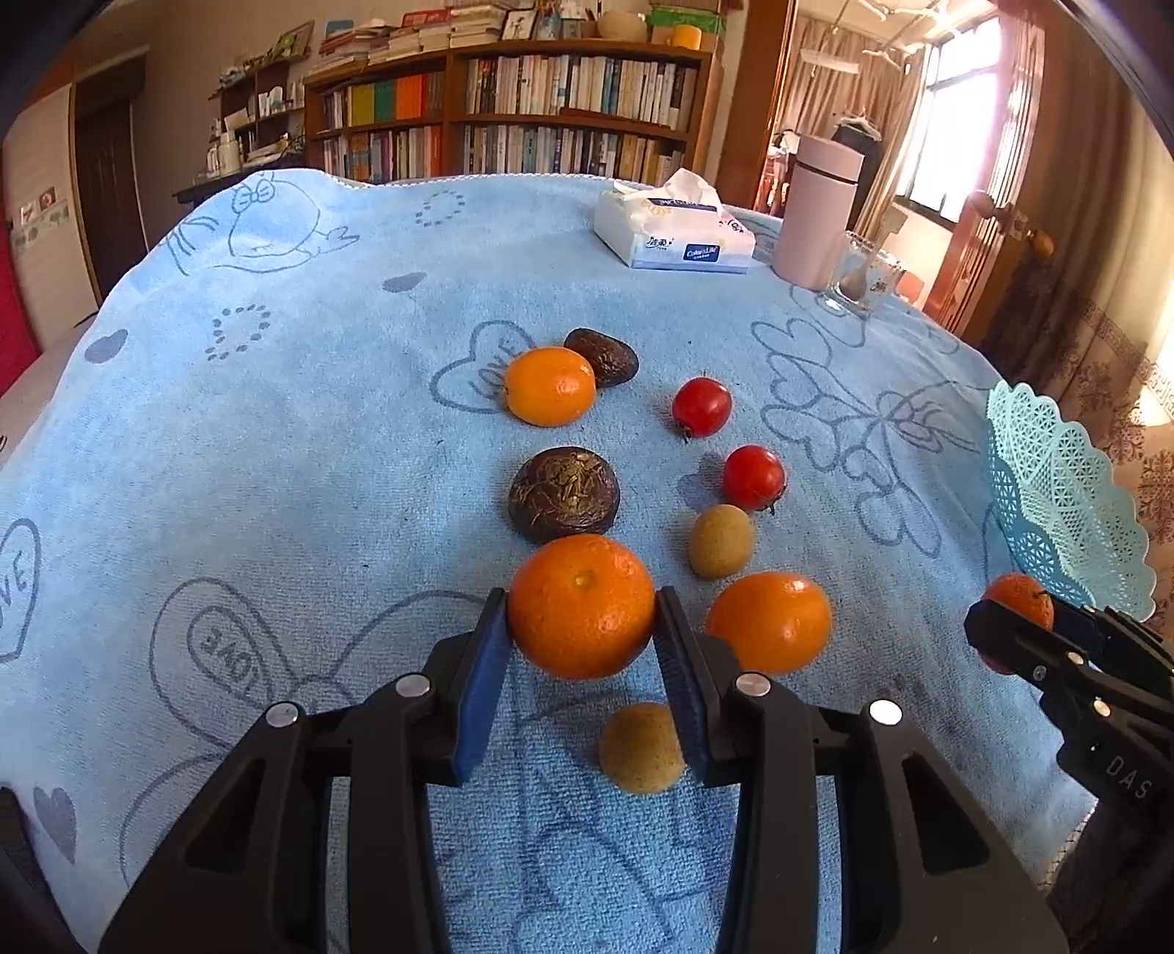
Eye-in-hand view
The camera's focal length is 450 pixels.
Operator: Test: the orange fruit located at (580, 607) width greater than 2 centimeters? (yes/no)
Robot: Yes.
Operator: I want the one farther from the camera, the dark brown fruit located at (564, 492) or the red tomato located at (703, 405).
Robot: The red tomato is the more distant one.
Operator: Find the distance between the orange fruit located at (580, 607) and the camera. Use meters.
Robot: I'd say 0.104 meters.
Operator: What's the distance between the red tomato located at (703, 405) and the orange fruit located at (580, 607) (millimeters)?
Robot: Close to 129 millimeters.
